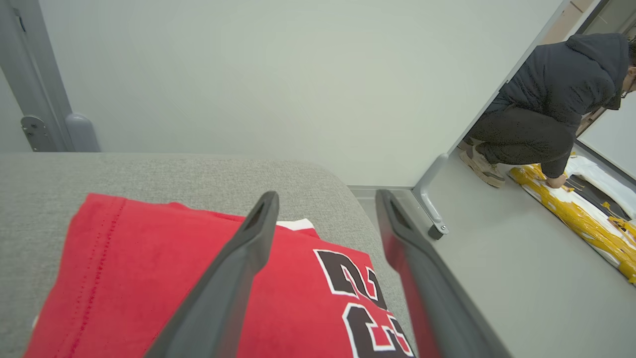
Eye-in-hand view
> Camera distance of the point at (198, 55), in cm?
44.0 centimetres.
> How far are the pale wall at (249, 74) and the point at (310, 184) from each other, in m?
0.305 metres.
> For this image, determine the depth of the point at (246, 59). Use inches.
18.6 inches.
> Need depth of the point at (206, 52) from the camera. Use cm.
44.1 centimetres.
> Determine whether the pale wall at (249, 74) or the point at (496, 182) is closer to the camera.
The pale wall at (249, 74).
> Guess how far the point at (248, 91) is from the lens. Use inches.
20.2 inches.
